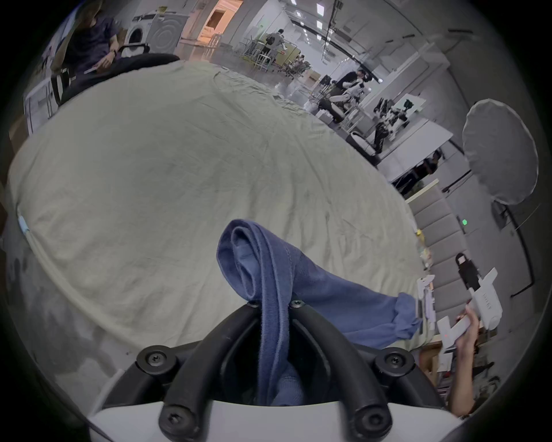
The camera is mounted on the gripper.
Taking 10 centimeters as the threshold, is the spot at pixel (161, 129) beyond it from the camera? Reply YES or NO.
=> YES
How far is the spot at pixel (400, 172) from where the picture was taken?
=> 231.7 centimeters.
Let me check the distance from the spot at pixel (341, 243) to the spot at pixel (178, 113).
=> About 52.2 centimeters apart.
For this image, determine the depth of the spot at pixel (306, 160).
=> About 48.2 centimeters.
